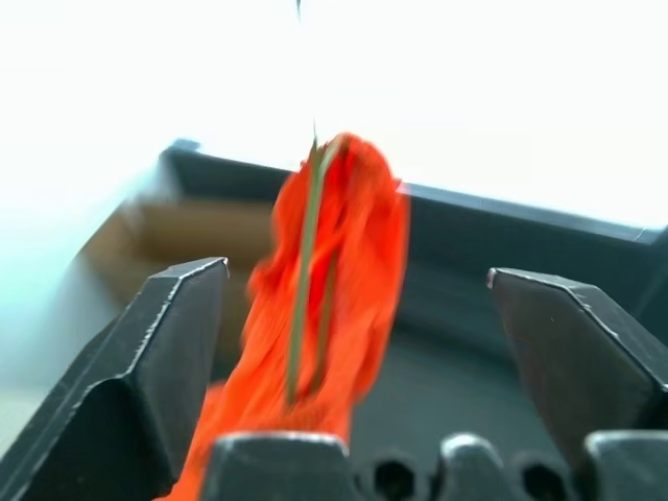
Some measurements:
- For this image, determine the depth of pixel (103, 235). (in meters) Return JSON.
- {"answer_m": 0.878}
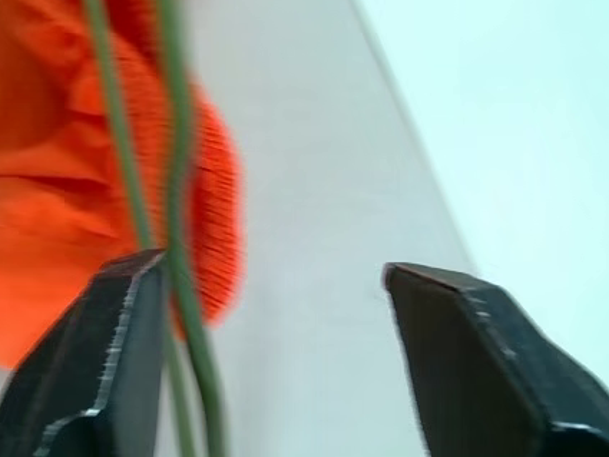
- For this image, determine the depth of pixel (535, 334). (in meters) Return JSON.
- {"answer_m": 0.072}
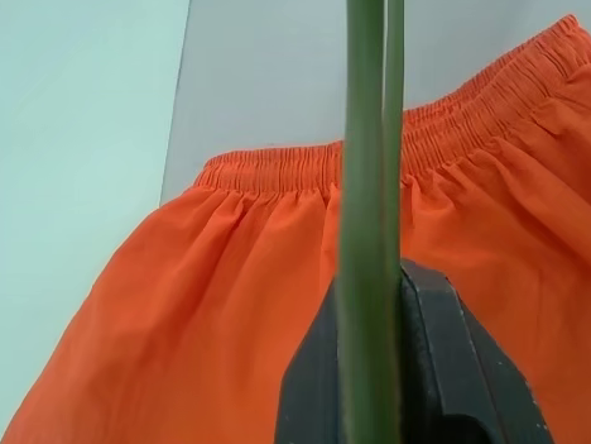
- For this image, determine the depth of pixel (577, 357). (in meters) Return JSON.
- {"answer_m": 0.187}
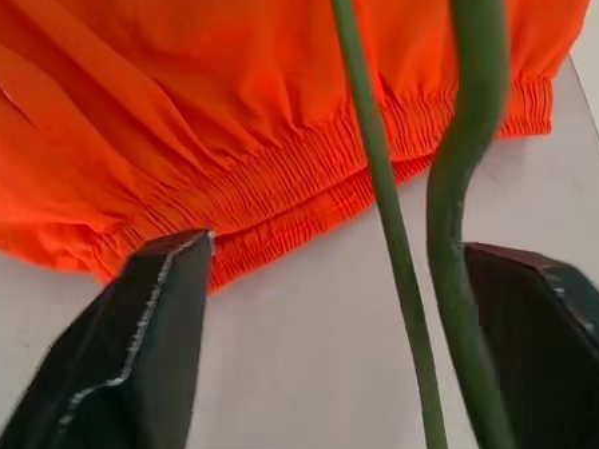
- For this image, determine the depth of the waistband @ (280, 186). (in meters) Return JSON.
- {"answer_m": 0.233}
